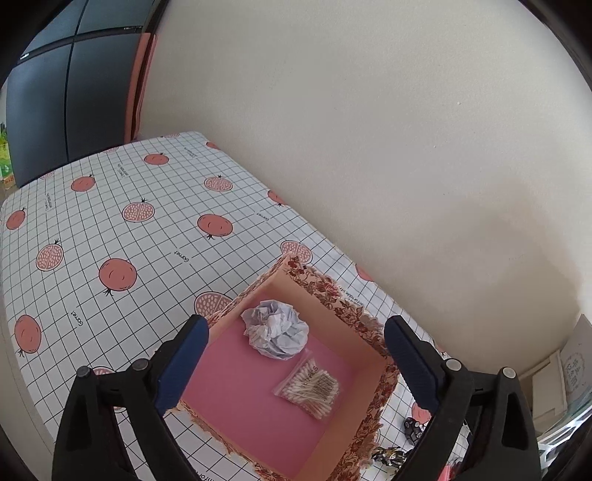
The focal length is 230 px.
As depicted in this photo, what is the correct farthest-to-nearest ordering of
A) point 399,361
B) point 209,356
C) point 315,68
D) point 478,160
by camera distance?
point 315,68 → point 478,160 → point 209,356 → point 399,361

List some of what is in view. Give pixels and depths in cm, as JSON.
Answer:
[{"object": "tablecloth", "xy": [111, 222], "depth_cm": 32.5}, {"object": "paper ball", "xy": [276, 334], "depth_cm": 28.1}, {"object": "box", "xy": [365, 323], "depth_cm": 29.6}, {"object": "cotton swab bag", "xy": [309, 387], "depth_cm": 27.7}]

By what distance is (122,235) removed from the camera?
32.3cm

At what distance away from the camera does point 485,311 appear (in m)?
0.421

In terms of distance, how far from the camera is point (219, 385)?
25.5 cm

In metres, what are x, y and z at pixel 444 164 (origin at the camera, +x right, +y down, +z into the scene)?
(0.311, -0.187, 0.373)

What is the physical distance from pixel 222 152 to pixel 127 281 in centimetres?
48.5

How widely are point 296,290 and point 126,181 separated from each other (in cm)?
45.3

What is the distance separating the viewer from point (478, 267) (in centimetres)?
40.4

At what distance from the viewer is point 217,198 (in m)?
0.485

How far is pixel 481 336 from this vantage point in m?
0.444

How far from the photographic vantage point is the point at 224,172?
556 millimetres

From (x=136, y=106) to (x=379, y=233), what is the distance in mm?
1544

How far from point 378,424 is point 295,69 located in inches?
28.83

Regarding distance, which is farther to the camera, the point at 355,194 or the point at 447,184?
the point at 355,194

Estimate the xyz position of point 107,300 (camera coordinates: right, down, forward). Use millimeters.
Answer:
(-281, 69, 249)

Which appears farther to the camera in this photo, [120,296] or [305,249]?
[305,249]

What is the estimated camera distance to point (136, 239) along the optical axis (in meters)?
0.333
